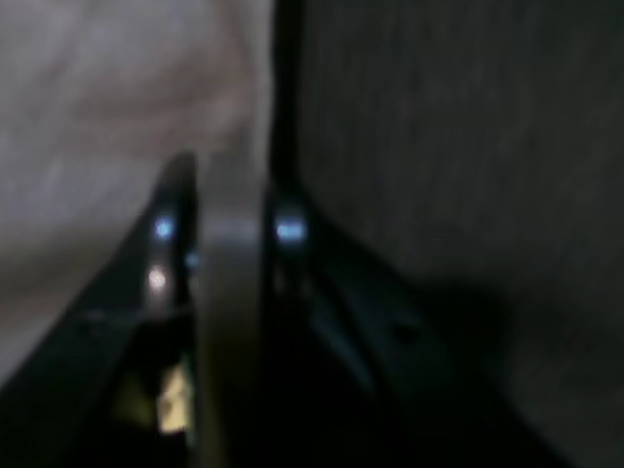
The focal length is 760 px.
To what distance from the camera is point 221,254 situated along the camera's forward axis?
8.9 centimetres

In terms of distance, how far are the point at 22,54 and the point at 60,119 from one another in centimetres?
1.4

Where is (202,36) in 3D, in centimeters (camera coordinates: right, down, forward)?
(-1.8, -3.2, 12.5)

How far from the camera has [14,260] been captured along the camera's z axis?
12.9 cm

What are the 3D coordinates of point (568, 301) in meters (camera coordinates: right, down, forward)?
(0.042, 0.011, 0.130)

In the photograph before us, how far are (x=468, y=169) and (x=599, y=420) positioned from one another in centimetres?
4.7

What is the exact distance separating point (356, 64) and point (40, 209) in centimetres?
6.0

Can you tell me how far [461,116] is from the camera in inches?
5.20

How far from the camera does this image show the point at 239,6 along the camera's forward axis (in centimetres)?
12.6

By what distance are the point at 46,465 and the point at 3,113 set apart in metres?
0.086

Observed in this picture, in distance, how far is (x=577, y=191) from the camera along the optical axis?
13.1cm

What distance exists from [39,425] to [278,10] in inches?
3.36

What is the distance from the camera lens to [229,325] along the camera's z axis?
8.9 centimetres

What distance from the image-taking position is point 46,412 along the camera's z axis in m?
0.068

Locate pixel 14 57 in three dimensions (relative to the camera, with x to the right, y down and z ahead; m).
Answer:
(-0.052, -0.031, 0.130)

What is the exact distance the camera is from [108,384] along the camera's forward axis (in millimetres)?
73

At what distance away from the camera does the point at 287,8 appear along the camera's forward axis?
0.427 ft

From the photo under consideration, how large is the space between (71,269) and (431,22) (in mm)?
75
